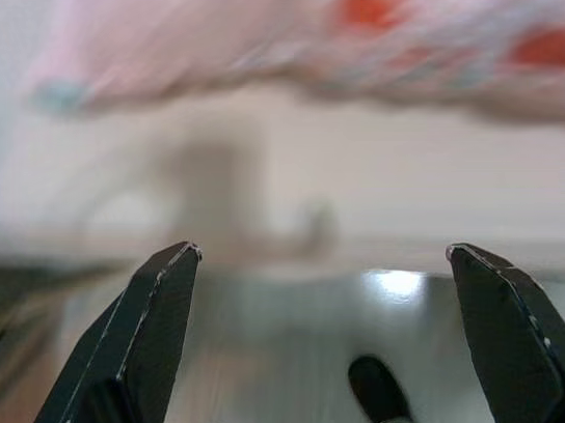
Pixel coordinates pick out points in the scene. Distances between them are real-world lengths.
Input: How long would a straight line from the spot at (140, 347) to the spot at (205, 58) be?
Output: about 168 mm
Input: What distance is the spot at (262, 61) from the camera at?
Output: about 205 mm
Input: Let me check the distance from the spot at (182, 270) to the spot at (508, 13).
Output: about 172 mm
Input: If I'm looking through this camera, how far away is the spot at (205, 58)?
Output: about 209 mm
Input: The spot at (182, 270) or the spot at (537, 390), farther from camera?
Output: the spot at (182, 270)
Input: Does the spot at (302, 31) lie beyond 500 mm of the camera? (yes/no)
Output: no
